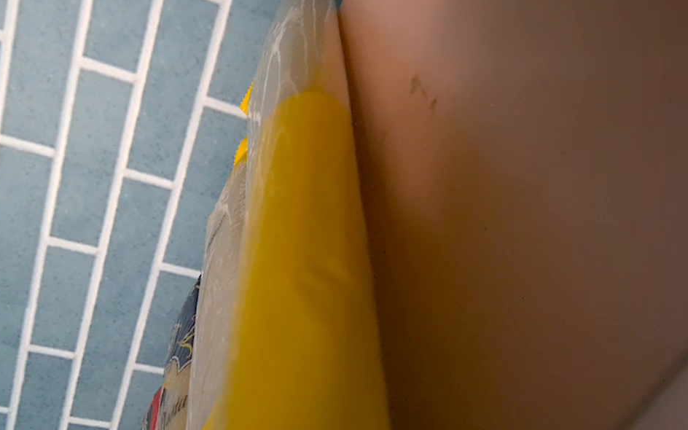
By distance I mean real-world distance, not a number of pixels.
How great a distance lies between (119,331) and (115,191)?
4.51 inches

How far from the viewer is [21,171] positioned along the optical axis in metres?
0.314

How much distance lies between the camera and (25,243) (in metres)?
0.334

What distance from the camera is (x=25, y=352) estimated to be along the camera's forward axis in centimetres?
36.8

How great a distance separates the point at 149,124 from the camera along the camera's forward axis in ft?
1.064

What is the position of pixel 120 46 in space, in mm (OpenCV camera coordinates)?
(-146, -103, 300)

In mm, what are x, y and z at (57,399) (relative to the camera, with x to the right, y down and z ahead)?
(-241, 144, 392)

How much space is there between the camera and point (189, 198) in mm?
353

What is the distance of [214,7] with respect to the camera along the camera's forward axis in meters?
0.307

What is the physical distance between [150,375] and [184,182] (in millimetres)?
166

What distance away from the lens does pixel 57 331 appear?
368 mm

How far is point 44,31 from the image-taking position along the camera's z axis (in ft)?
0.936

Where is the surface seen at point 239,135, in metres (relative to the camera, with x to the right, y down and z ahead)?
(-0.076, -0.053, 0.344)

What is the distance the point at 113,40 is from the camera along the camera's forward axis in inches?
11.73
